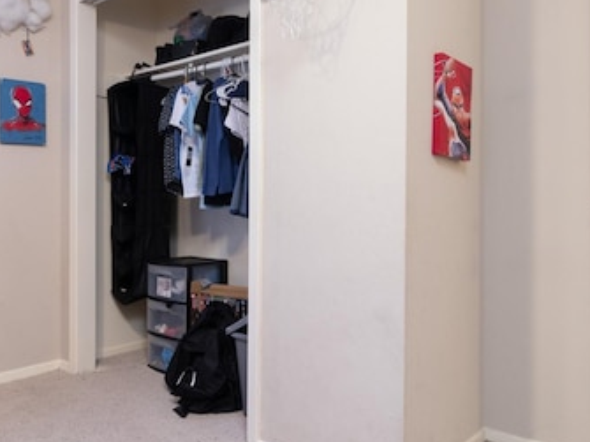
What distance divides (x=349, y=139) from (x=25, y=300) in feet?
6.09

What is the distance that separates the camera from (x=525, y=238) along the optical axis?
207 cm

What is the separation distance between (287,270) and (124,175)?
141 centimetres

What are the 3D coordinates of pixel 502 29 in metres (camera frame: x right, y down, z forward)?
(0.73, -0.69, 2.07)

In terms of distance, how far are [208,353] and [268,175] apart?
3.08 feet

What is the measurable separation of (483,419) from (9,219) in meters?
2.23

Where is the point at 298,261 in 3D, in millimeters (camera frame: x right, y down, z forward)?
(2, 133, 1821)

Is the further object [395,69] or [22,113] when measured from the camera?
[22,113]

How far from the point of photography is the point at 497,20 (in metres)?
2.08

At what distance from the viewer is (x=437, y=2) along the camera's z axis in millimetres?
1766

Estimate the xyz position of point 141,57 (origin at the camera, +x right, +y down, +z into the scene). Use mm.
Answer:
(-937, -999, 3161)

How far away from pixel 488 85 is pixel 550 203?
1.55 feet

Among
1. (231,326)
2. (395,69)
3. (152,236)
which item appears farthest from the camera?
(152,236)

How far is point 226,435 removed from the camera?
2047 millimetres

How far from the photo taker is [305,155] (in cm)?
180

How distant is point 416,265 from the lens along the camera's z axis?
1669mm

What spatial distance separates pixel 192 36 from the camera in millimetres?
2902

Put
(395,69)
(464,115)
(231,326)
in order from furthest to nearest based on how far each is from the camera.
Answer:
1. (231,326)
2. (464,115)
3. (395,69)

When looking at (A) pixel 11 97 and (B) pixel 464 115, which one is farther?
(A) pixel 11 97

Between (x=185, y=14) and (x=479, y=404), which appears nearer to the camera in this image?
(x=479, y=404)

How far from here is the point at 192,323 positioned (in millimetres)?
2668

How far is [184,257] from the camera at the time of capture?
306cm

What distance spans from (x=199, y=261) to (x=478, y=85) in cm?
158
